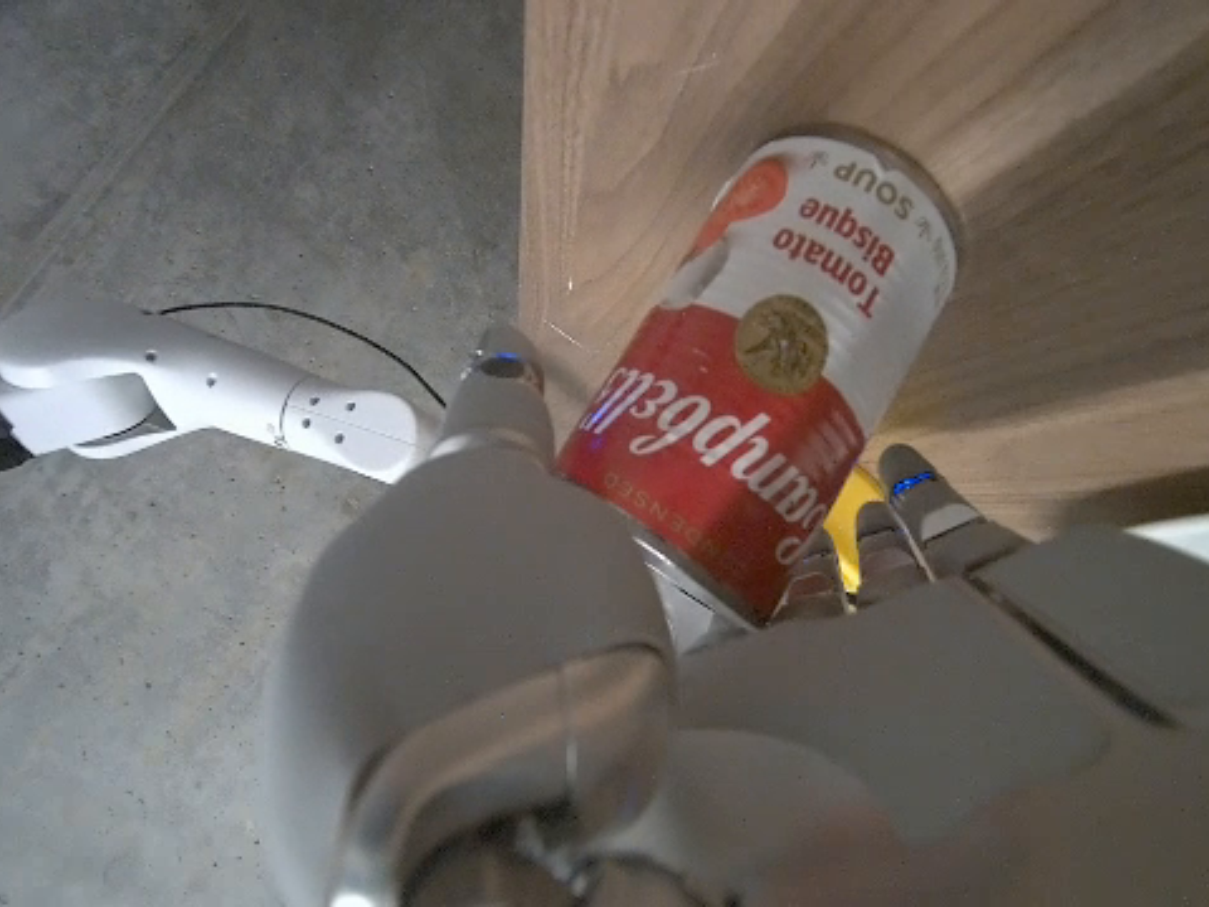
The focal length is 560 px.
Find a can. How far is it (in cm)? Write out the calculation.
Position in the image: (746, 391)
Opposite edges: (663, 300), (878, 422)
Apparent size = sqrt((878 - 663)^2 + (422 - 300)^2) = 247 px
Real size ≈ 5.4 cm
Distance = focal length * real size / apparent size = 560 * 5.4 / 247 = 12.2 cm
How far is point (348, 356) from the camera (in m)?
0.937
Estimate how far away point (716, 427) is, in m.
0.114
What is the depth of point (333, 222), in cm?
94.2
